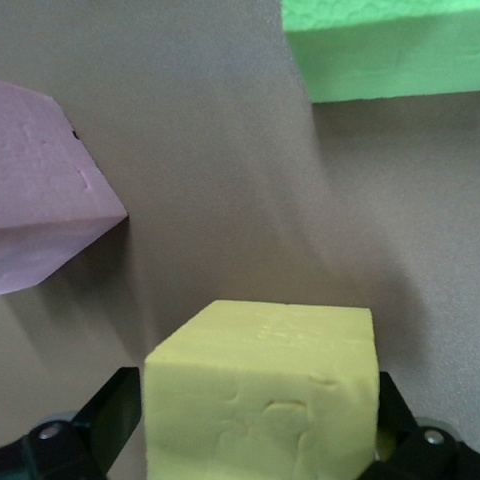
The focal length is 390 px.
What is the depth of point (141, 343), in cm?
16.9
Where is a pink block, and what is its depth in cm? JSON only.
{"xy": [34, 199], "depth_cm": 12.2}
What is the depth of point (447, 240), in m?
0.141
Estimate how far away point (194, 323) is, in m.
0.129
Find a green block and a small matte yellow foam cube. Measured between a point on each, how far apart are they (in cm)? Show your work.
Green block: at (357, 49), depth ≈ 9.5 cm
Small matte yellow foam cube: at (261, 390), depth ≈ 9.8 cm
Offset in the image plane ≈ 8.8 cm
Depth offset = 9.8 - 9.5 = 0.3 cm
Total distance = √(offset in the image plane² + depth offset²) = √(8.8² + 0.3²) = 8.8 cm
